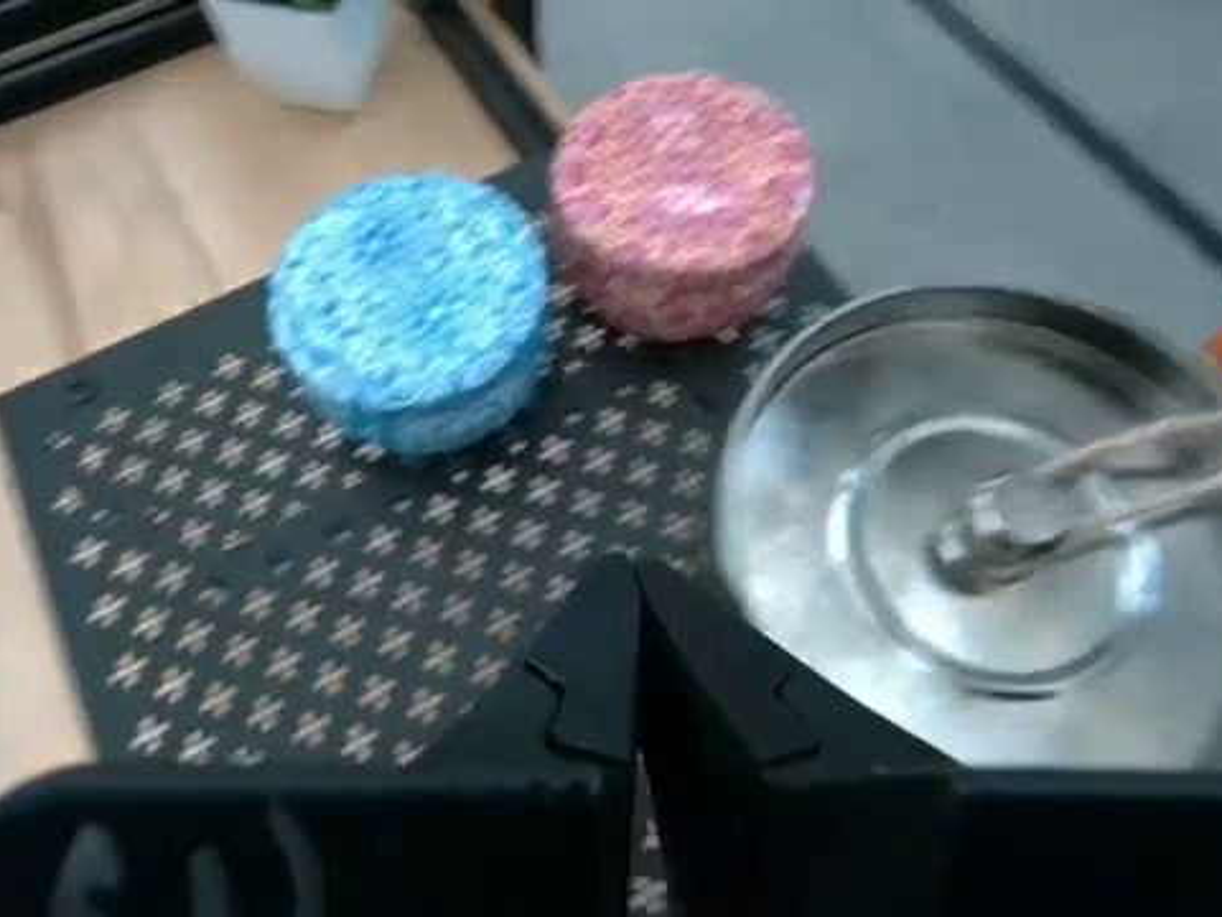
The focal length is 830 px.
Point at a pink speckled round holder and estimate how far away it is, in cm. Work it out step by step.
Position in the image: (681, 177)
Edge pixels: (681, 75), (681, 340)
Size in the image = 340 − 75 = 265 px
Physical size ≈ 6.6 cm
Depth = focal length × physical size / size in the image = 830 × 6.6 / 265 = 20.7 cm
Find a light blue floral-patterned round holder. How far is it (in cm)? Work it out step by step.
Position in the image: (408, 281)
Edge pixels: (407, 177), (407, 454)
Size in the image = 454 − 177 = 277 px
Physical size ≈ 6.5 cm
Depth = focal length × physical size / size in the image = 830 × 6.5 / 277 = 19.5 cm
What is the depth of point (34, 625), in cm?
33.0
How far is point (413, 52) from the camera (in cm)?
45.5
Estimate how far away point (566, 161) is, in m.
0.195
